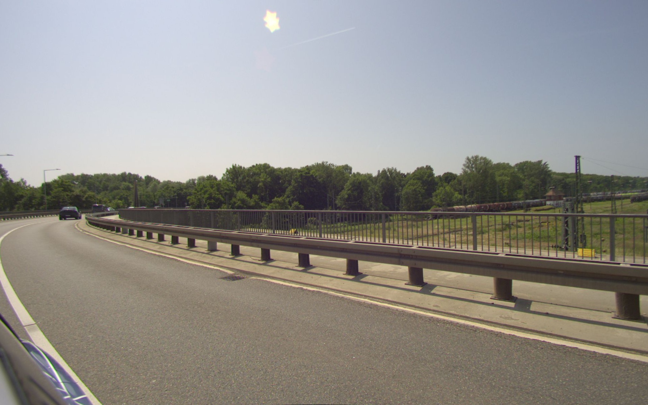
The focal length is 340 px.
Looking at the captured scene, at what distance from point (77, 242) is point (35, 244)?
1.58 meters

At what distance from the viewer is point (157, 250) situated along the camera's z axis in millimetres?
11132

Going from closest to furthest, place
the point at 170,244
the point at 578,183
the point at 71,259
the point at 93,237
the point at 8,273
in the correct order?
the point at 8,273 < the point at 71,259 < the point at 170,244 < the point at 93,237 < the point at 578,183

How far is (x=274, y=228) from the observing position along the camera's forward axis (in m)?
12.1

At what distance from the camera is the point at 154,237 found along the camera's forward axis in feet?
49.3

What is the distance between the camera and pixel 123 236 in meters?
16.3

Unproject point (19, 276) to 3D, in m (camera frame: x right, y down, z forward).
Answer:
(-6.57, 1.61, 7.39)

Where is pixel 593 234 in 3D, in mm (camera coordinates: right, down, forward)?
(5027, 583, 6162)

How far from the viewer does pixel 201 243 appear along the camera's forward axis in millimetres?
11927

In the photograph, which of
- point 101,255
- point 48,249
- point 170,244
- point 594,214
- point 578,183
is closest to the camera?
point 594,214

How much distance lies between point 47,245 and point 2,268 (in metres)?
6.42

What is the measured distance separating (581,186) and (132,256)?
57539 mm

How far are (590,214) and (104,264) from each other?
1115 cm

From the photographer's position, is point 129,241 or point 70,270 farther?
point 129,241

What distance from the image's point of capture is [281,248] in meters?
7.34

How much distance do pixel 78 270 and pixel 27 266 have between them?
1880 mm

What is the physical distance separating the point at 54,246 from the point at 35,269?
6188 mm

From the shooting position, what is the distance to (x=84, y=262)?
30.9 ft

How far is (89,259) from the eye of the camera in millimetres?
10139

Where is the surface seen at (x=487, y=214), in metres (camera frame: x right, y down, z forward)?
(3.66, 0.28, 7.33)

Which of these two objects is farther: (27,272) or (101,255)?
(101,255)

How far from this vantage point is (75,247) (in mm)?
12968

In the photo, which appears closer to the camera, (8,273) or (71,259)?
(8,273)
